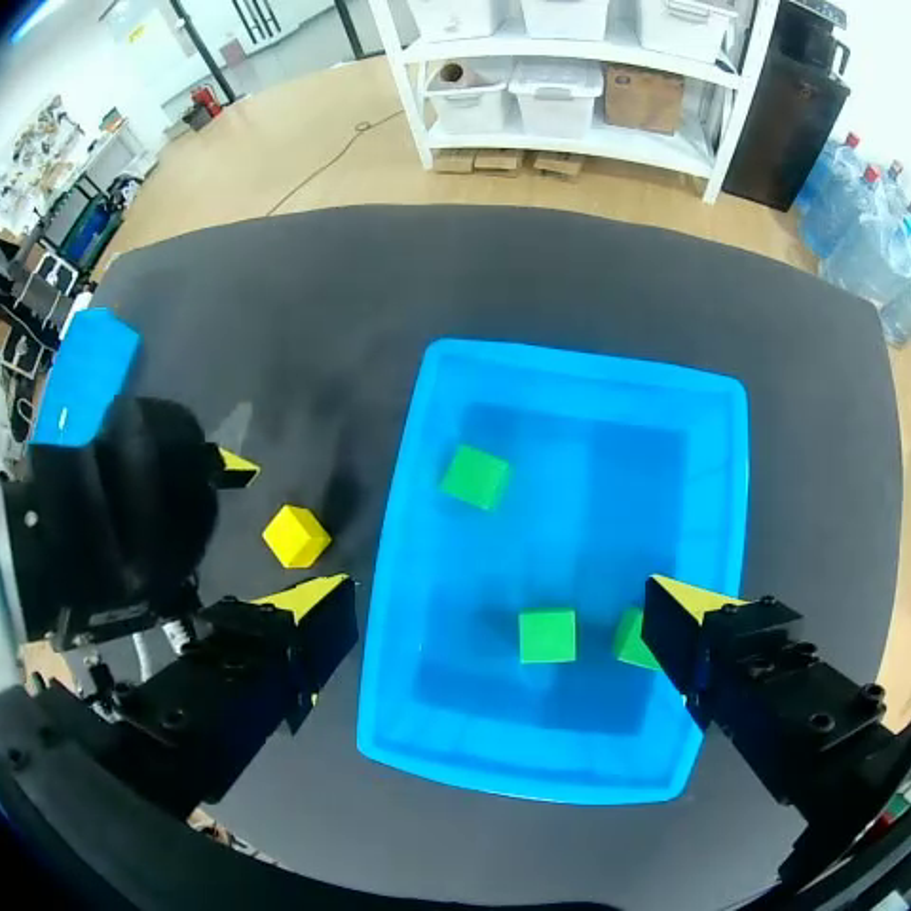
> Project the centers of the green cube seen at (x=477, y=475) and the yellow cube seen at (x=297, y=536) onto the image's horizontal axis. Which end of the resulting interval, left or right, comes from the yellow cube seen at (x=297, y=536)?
left
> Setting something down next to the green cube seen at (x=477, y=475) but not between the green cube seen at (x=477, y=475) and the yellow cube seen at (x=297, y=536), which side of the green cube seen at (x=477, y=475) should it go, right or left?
right
